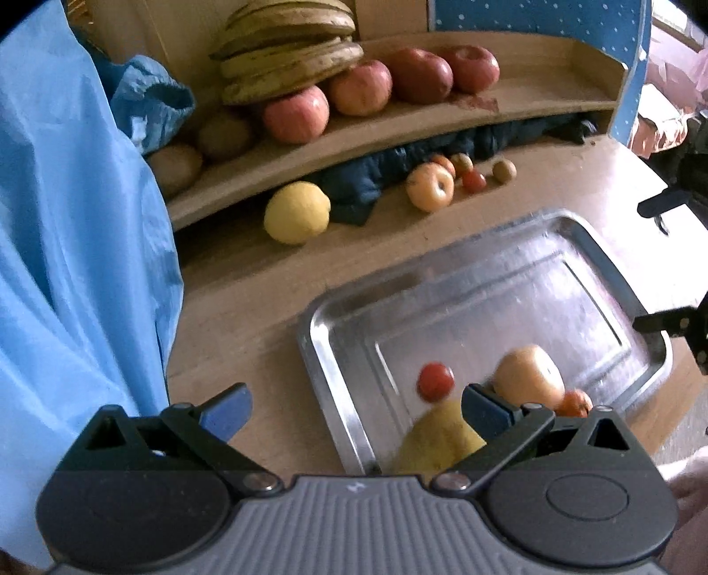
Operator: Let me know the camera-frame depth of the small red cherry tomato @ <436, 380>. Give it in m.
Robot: It's about 0.213 m away.
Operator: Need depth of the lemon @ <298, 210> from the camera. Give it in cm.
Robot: The camera is 27.9 cm from the lemon @ <298, 210>.
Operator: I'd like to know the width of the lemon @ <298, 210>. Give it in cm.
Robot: Somewhere near 5.8 cm.
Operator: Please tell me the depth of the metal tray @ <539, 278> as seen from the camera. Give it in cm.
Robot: It's 26.3 cm away.
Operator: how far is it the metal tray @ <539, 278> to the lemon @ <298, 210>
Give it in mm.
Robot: Estimated: 225 mm.
